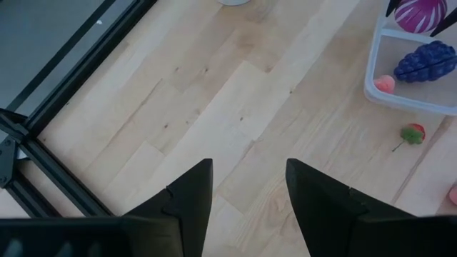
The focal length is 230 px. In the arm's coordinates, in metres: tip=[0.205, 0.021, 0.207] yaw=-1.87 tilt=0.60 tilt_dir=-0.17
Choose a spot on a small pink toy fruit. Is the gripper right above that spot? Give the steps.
Small pink toy fruit: at (384, 83)
Going straight down, the gripper lands at: (252, 183)
Gap right in the picture ≈ 0.177 m
Gap up in the picture ≈ 0.127 m
Picture right, in the arm's axes = (cos(yaw), sin(yaw)) = (cos(-1.87), sin(-1.87)) = (-0.295, -0.956)
Picture up, in the arm's axes = (-sin(yaw), cos(yaw)) = (0.956, -0.295)
Move = gap right × picture right + gap up × picture up = 0.177 × (-0.295, -0.956) + 0.127 × (0.956, -0.295) = (0.069, -0.207) m
Target = tip + move = (0.205, 0.021) + (0.069, -0.207) = (0.274, -0.186) m
Distance to move = √(0.069² + (-0.207)²) = 0.218 m
Lined up (within 0.02 m)? 0.218 ≥ 0.02, so no
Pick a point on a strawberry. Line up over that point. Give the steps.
Strawberry: at (413, 131)
Going straight down, the gripper lands at: (252, 183)
Gap right in the picture ≈ 0.208 m
Gap up in the picture ≈ 0.063 m
Picture right, in the arm's axes = (cos(yaw), sin(yaw)) = (cos(-1.87), sin(-1.87)) = (-0.295, -0.956)
Picture up, in the arm's axes = (-sin(yaw), cos(yaw)) = (0.956, -0.295)
Move = gap right × picture right + gap up × picture up = 0.208 × (-0.295, -0.956) + 0.063 × (0.956, -0.295) = (-0.001, -0.217) m
Target = tip + move = (0.205, 0.021) + (-0.001, -0.217) = (0.204, -0.196) m
Distance to move = √((-0.001)² + (-0.217)²) = 0.217 m
Lined up before moving (within 0.02 m)? 0.217 ≥ 0.02, so no
